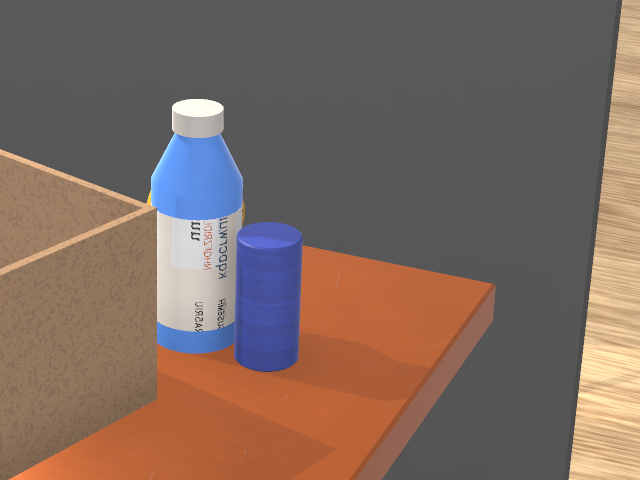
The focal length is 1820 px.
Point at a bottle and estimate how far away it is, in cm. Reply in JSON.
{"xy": [196, 231], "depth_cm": 106.0}
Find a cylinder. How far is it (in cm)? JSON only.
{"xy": [268, 296], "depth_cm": 105.4}
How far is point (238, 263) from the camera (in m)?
1.058
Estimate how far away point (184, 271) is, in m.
1.072
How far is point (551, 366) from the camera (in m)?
1.488
